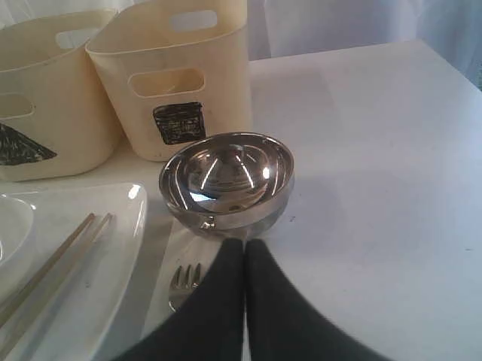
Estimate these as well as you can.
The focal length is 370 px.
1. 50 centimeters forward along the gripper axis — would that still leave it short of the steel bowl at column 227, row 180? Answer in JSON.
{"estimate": false}
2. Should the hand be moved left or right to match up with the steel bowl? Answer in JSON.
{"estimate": "left"}
